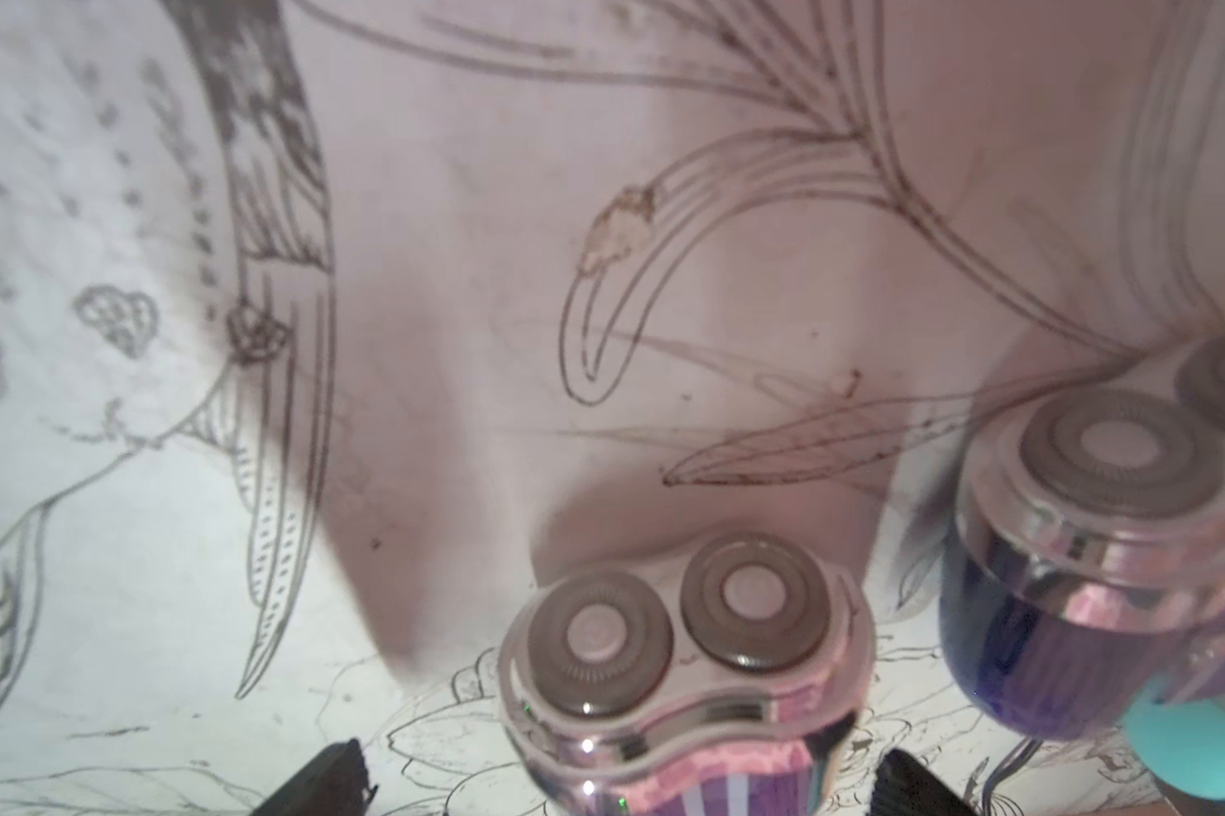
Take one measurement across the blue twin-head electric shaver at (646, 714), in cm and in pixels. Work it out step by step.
Real span ≈ 5.4 cm
Edge pixels: (516, 752), (873, 649)
Apparent span = √((873 − 516)² + (752 − 649)²) = 372 px
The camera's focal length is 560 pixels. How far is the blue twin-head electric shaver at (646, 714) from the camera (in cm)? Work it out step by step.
Depth = focal length × real span / apparent span = 560 × 5.4 / 372 = 8.1 cm
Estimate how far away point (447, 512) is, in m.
0.086
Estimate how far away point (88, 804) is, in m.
0.118
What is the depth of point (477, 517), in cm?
8.8
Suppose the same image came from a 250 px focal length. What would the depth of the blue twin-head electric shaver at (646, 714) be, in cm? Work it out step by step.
Depth = focal length × real span / apparent span = 250 × 5.4 / 372 = 3.6 cm
